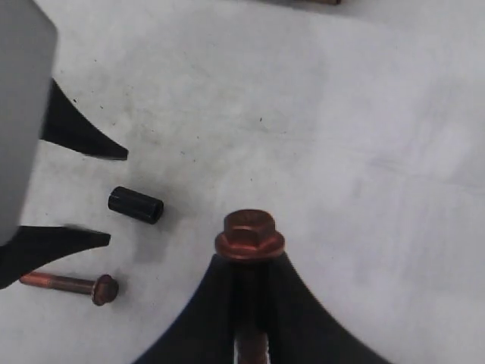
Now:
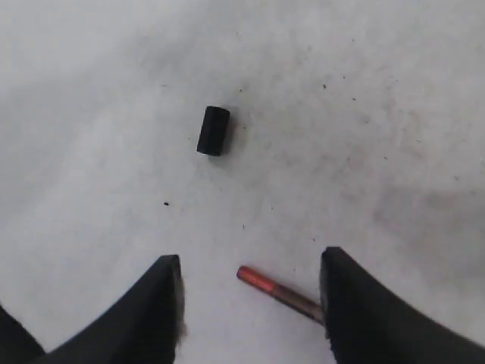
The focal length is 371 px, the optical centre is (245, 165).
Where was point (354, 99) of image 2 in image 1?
[106, 106]
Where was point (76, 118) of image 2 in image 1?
out of view
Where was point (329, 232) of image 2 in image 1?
[99, 226]
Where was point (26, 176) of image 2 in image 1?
out of view
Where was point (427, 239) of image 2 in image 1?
[177, 211]
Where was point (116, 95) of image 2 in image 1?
out of view
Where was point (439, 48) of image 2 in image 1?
[164, 55]
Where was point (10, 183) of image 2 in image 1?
out of view
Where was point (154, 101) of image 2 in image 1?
out of view
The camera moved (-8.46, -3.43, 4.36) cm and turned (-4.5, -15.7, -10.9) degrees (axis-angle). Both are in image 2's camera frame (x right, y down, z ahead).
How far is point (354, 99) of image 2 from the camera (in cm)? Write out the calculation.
Match in image 1: (106, 106)
Lens distortion: small
With the camera's turn undone = (106, 106) rotated by (4.5, 15.7, 10.9) degrees = (227, 65)
Shift in x = 227 - 354 = -127 px
Pixels from centre = 227 - 245 = -18 px
Depth = (focal length * move right - pixels from centre * move ahead) / shift = (371 * (-8.46) - (-18) * 4.36) / (-127) = (-3138.66 - (-78.48)) / (-127) = -3060.18 / (-127) = 24.1 cm
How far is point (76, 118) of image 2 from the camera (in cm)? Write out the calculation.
Match in image 1: out of view, so can't triangulate
Depth ~ 32.7 cm
